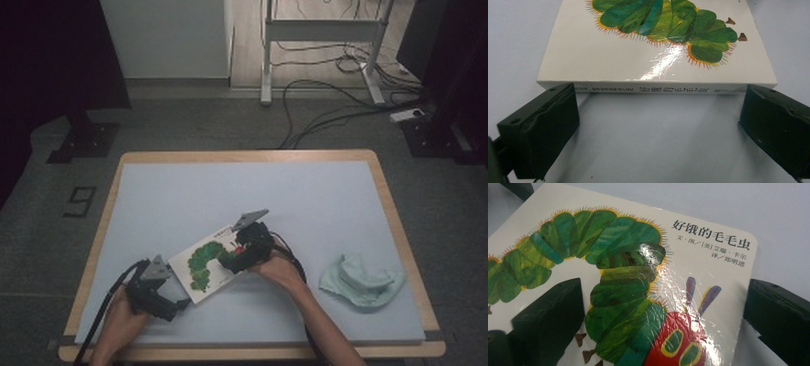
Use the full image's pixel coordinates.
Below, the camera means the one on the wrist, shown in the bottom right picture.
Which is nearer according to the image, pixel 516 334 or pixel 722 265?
pixel 516 334

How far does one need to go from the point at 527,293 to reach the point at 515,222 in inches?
2.60

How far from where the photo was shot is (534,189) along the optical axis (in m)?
0.178

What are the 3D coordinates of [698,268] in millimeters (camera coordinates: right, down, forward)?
(30, -4, 106)

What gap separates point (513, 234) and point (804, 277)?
20.2 cm

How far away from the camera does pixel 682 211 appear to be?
0.145m

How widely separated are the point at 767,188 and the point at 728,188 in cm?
3.1

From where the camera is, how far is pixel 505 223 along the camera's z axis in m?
0.135

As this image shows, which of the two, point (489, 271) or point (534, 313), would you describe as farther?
point (489, 271)

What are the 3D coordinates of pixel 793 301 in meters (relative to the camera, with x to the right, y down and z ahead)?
(0.054, 0.010, 0.065)

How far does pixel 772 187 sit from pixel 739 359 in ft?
0.466

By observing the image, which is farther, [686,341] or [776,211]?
[776,211]

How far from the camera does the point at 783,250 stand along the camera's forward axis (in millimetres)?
119

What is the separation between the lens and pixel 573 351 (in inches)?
3.56

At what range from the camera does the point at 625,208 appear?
0.434 ft

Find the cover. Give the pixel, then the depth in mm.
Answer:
[614, 279], 107 mm

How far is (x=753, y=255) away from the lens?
0.356 feet

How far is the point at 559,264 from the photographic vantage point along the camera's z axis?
0.374ft
